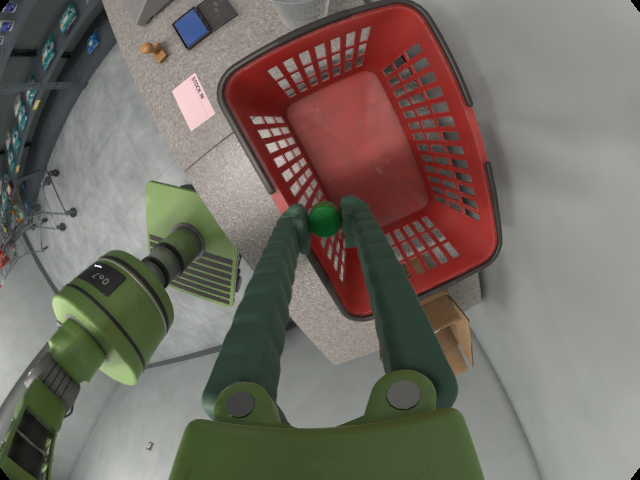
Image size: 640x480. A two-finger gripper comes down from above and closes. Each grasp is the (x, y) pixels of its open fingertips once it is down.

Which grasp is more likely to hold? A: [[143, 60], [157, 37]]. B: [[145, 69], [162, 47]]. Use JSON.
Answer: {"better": "A", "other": "slips"}

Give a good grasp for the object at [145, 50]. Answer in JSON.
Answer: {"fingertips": [[143, 60], [160, 38]]}

